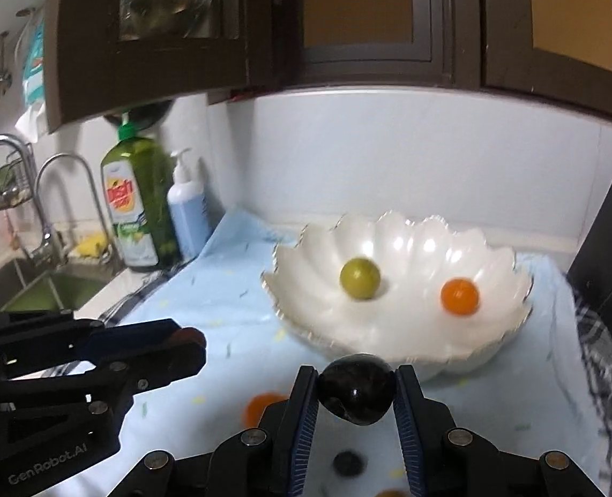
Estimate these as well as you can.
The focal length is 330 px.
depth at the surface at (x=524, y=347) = 27.8 cm.
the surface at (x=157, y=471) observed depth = 6.1 cm.
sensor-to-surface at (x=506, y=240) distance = 41.7 cm.
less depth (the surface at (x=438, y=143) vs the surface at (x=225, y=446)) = The surface at (x=225, y=446).
